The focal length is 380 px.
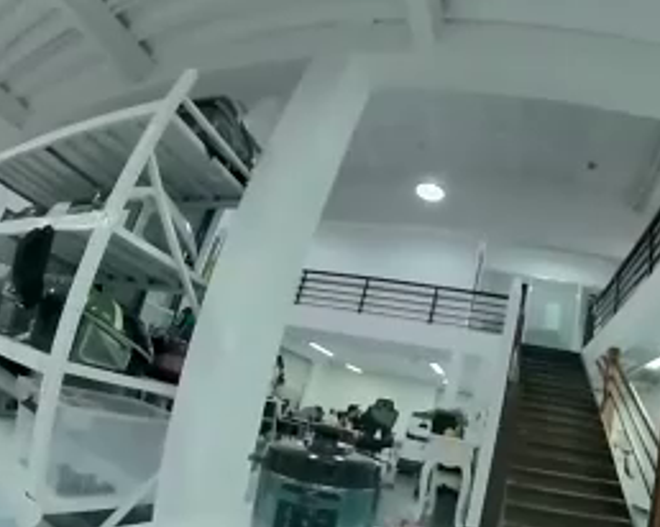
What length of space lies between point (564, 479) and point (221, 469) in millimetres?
3207

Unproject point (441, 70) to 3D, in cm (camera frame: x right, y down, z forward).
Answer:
(46.1, -92.4, 174.5)

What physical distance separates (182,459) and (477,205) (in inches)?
281.99

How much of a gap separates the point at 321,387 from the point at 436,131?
5765 millimetres

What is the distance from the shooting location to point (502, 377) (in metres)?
2.711

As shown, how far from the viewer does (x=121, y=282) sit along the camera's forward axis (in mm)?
2024

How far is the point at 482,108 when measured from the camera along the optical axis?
5.736 meters

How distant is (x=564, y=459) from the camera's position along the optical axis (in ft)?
9.976

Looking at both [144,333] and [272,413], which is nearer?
[144,333]

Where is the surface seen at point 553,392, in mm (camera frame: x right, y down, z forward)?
(2966, 1683, 4356)

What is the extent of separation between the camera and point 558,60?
1468 mm

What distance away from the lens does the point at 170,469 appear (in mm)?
1250

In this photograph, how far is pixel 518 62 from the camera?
153.4cm

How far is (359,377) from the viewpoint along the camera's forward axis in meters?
8.409

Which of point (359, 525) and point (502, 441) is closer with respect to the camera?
point (359, 525)

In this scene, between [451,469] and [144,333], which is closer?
[144,333]

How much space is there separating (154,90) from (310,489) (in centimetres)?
281.7
